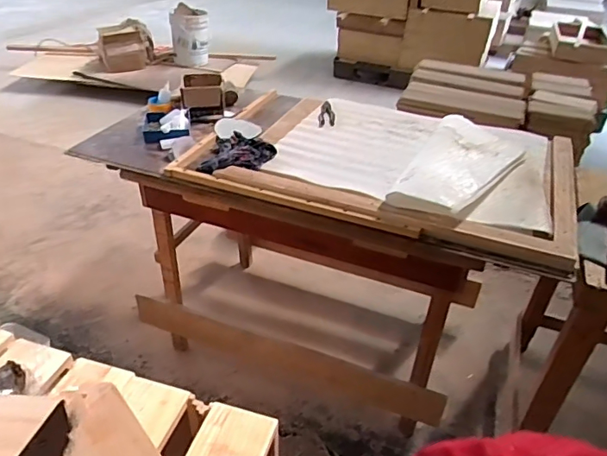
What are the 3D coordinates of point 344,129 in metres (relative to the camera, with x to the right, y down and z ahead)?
(0.128, -0.308, 1.551)

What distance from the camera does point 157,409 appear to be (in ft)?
2.278

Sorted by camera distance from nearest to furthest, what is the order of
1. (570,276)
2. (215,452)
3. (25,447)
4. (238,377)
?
(25,447)
(215,452)
(570,276)
(238,377)

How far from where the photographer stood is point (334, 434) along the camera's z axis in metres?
1.526

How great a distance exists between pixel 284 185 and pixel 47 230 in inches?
59.67

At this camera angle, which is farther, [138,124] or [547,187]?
[138,124]

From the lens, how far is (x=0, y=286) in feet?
6.604

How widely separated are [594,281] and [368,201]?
527 mm

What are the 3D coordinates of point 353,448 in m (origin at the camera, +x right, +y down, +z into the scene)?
(0.151, 0.661, 1.489)

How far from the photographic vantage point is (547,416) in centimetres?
127.2

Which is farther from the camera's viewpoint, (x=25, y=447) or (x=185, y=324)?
(x=185, y=324)

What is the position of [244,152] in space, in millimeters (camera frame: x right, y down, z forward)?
(-159, -203, 1339)

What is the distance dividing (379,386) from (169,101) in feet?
3.717

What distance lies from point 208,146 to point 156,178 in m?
0.183

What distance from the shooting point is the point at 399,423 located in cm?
155.0

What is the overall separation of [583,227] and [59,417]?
1.321 meters

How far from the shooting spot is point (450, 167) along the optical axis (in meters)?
1.251

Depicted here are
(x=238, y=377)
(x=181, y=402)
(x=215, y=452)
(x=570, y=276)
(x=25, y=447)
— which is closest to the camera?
(x=25, y=447)

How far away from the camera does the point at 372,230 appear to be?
1205 millimetres

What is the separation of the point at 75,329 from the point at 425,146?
4.612 feet

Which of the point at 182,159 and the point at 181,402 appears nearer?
the point at 181,402

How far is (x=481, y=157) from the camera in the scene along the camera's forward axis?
1298 mm

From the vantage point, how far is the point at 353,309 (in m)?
2.008
